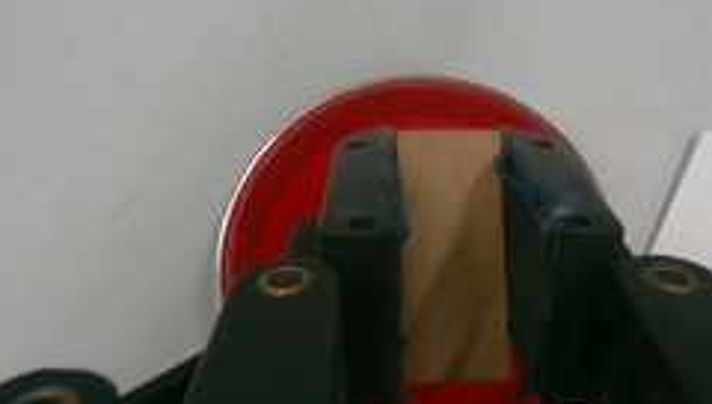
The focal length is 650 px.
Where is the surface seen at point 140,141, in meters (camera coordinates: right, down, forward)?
(-0.050, -0.014, 0.156)

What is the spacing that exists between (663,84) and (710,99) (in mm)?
11

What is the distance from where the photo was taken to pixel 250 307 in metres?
0.072

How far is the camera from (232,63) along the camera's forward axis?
16.0 centimetres

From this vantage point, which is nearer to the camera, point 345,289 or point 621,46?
point 345,289

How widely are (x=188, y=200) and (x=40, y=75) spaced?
0.052 meters

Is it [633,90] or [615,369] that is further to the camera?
[633,90]

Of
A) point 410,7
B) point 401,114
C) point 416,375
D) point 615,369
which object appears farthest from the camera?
point 410,7

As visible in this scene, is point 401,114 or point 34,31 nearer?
point 401,114

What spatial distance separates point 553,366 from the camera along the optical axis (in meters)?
0.083

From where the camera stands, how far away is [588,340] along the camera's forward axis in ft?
0.267

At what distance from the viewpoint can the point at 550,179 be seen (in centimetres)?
8.8

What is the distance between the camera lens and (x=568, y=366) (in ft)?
0.272

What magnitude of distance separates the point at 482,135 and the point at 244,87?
2.91 inches

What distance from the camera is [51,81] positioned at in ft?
0.539

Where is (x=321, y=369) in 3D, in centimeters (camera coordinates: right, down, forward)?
(-0.3, 1.6, 6.2)

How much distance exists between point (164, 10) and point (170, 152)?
38 millimetres

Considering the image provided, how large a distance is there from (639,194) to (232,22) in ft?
0.344

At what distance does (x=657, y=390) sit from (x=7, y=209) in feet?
0.478

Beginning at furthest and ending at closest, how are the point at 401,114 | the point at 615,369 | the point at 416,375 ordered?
the point at 401,114 → the point at 416,375 → the point at 615,369

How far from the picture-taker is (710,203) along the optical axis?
5.31 inches

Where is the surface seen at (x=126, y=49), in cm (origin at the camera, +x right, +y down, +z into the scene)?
(-5.6, -3.7, 16.4)

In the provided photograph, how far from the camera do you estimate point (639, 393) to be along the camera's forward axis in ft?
0.230
